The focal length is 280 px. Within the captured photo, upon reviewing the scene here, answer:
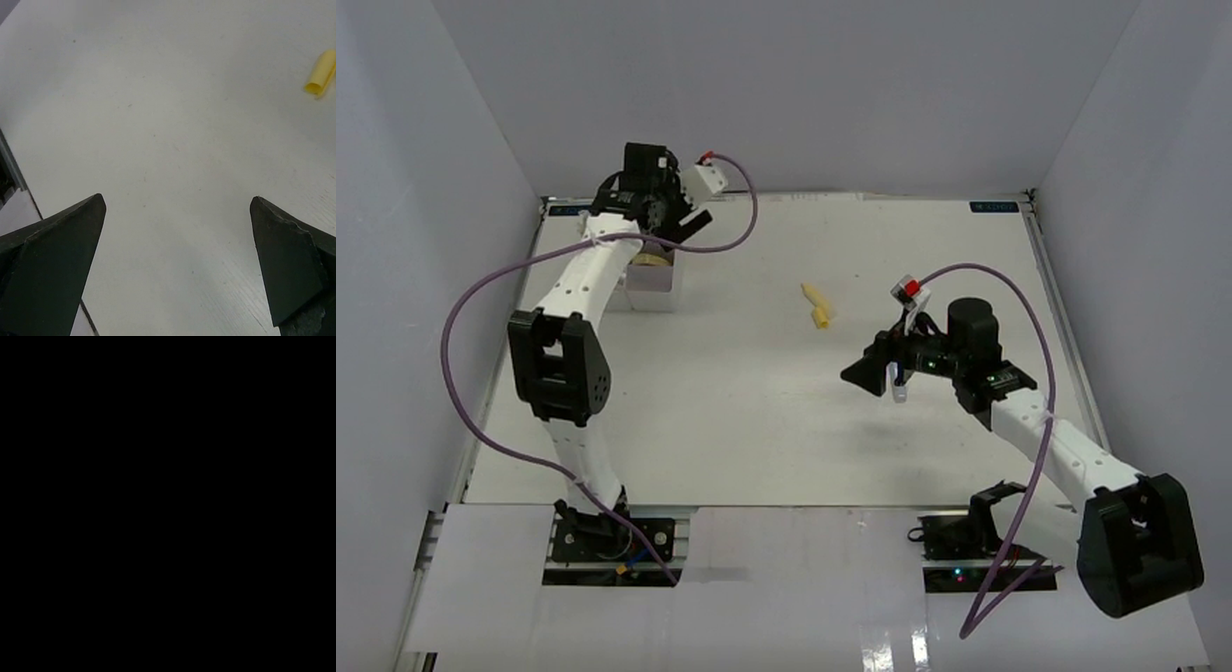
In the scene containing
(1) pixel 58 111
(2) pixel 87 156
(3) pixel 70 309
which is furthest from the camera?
(1) pixel 58 111

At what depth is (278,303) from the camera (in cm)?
10.2

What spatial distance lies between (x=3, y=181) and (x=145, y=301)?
31.8 centimetres

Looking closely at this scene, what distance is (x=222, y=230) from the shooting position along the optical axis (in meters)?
0.278

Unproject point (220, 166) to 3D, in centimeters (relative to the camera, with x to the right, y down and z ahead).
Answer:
(5.8, -0.2, 29.8)

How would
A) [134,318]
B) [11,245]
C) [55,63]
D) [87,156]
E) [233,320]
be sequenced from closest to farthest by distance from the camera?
[11,245]
[233,320]
[134,318]
[87,156]
[55,63]

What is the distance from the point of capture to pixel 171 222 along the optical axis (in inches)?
12.13

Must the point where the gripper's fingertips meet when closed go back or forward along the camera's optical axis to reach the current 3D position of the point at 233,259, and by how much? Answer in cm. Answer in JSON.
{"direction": "forward", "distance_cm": 11.6}

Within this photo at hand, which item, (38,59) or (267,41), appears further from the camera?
(38,59)

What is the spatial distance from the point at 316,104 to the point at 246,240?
15.5 cm

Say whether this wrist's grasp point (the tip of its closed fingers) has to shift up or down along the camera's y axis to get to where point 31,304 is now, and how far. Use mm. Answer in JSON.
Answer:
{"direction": "down", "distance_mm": 22}

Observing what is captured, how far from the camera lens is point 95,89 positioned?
0.428m

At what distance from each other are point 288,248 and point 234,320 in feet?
0.644

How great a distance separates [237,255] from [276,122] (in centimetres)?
14.2

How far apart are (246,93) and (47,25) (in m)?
0.440

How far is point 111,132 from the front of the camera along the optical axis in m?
0.388

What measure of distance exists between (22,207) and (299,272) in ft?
1.426

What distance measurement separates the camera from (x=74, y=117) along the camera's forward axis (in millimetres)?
434

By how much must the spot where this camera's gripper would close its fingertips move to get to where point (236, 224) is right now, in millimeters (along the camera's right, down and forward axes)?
(64, 38, 124)

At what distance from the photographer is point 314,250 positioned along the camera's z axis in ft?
0.244

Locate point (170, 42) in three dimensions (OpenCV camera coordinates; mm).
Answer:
(4, -174, 382)

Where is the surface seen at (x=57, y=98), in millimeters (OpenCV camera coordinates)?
(-182, -115, 467)

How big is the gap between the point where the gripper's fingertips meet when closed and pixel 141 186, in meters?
0.194

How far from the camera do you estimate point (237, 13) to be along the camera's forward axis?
1.123 feet

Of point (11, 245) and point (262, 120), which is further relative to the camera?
point (262, 120)

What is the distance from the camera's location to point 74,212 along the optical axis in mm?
115

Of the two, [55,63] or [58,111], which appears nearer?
[58,111]
